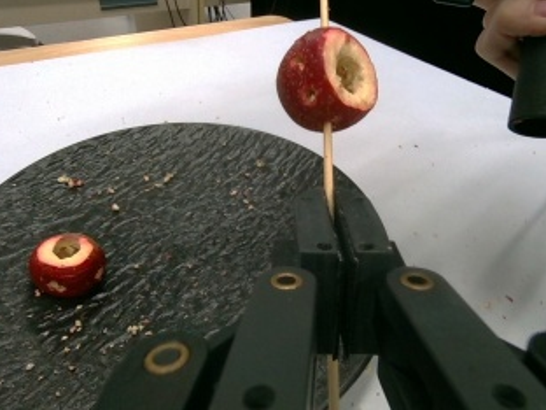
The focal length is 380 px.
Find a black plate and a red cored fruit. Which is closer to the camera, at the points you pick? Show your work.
Black plate: at (11, 358), depth ~ 13.9 cm
Red cored fruit: at (67, 256), depth ~ 16.8 cm
Depths: 13.9 < 16.8
Closer: black plate
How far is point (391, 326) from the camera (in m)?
0.069
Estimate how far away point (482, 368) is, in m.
0.050
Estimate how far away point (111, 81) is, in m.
0.347
